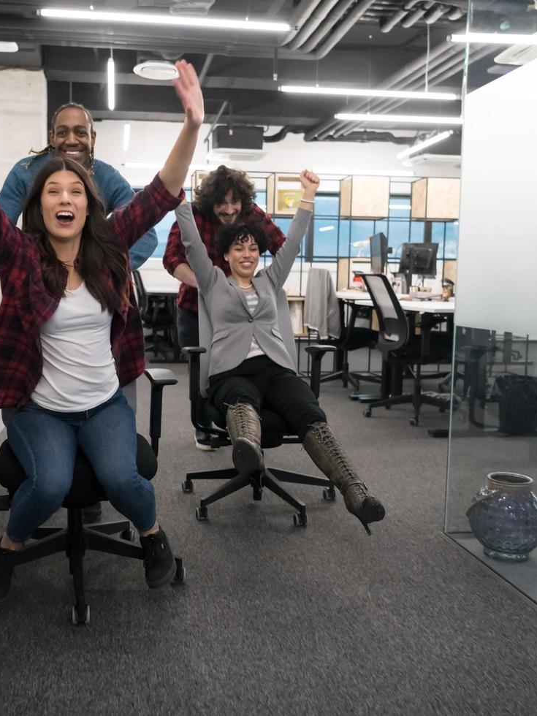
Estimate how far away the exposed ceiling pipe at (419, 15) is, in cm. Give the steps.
Opposite edges: (403, 27), (431, 0)
True size ~ 35.2 cm
Apparent size = sqrt((431 - 403)**2 + (27 - 0)**2) = 39 px
Focal length ~ 680 px
Depth = focal length * true size / apparent size = 680 * 35.2 / 39 = 613.7 cm
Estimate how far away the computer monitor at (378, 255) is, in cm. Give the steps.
Opposite edges: (379, 232), (381, 273)
True size ~ 37.2 cm
Apparent size = sqrt((381 - 379)**2 + (273 - 232)**2) = 41 px
Depth = focal length * true size / apparent size = 680 * 37.2 / 41 = 617.0 cm
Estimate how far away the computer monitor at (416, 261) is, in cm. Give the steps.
Opposite edges: (400, 259), (437, 259)
True size ~ 32.4 cm
Apparent size = 437 - 400 = 37 px
Depth = focal length * true size / apparent size = 680 * 32.4 / 37 = 595.5 cm
